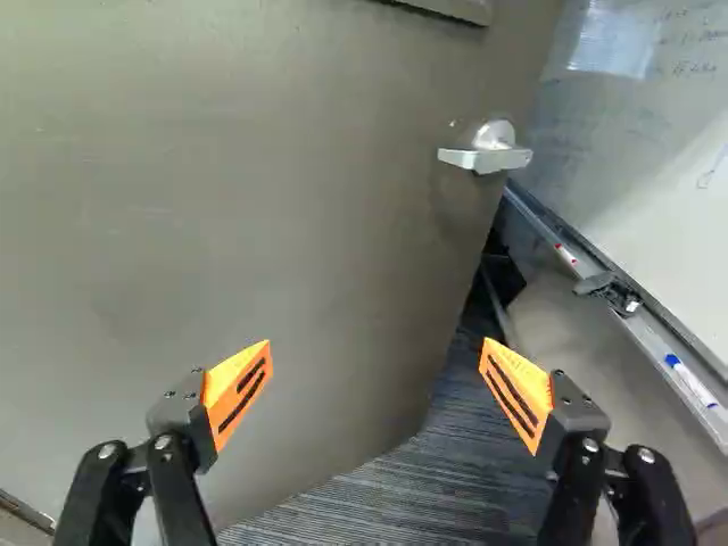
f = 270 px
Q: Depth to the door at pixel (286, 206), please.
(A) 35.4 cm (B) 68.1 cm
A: (A)
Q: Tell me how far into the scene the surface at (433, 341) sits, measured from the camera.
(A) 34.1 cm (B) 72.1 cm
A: (B)
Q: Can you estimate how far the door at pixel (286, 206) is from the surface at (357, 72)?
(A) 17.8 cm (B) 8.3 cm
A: (A)
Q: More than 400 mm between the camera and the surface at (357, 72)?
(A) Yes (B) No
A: (B)
